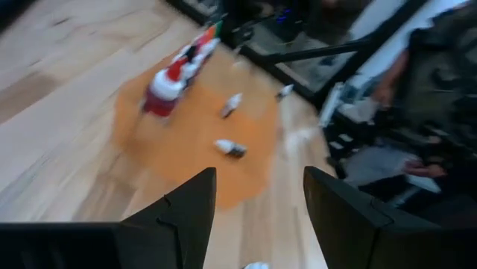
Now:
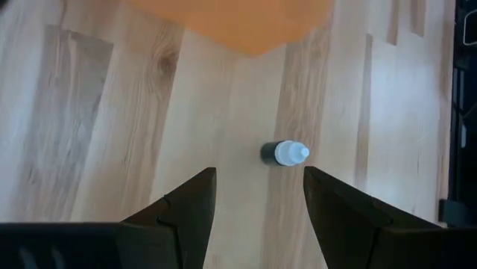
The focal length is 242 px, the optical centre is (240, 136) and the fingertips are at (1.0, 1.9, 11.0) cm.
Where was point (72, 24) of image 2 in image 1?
[114, 174]
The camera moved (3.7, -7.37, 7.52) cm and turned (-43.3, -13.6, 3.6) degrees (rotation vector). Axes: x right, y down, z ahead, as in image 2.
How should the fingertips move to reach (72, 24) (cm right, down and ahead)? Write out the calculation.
Match in image 1: (114, 174)
Lens distortion: small
Corrected for the turn = (114, 174) rotated by (43.3, 13.6, -3.6) degrees = (164, -17)
Disparity in x = 164 - 72 = 92 px
Pixels from centre = 164 - 240 = -76 px
Depth = (focal length * move right - pixels from centre * move ahead) / disparity = (242 * 3.7 - (-76) * 7.52) / 92 = (895.4 - (-571.52)) / 92 = 1466.92 / 92 = 15.9 cm
Right of the camera = (x - centre x) * depth / focal length = (72 - 240) * 15.9 / 242 = -11.0 cm
Down from the camera = (y - centre y) * depth / focal length = (24 - 136) * 15.9 / 242 = -7.4 cm
Offset = (right, down, depth) - fingertips = (-11.0, -7.4, 15.9) - (1.0, 1.9, 11.0) = (-12.0, -9.3, 4.9) cm
Would closing now pinch that exact spot? no
